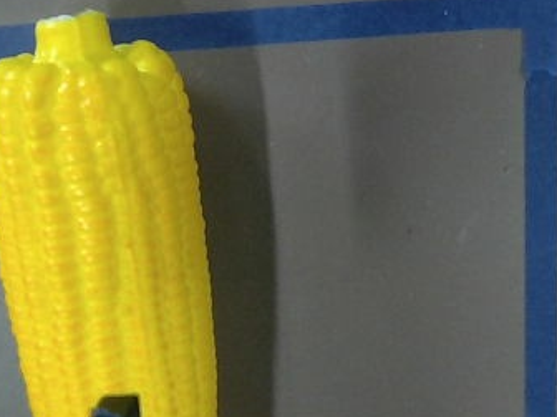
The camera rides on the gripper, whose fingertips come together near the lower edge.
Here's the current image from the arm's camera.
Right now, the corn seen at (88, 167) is 7.8 cm from the gripper tips.
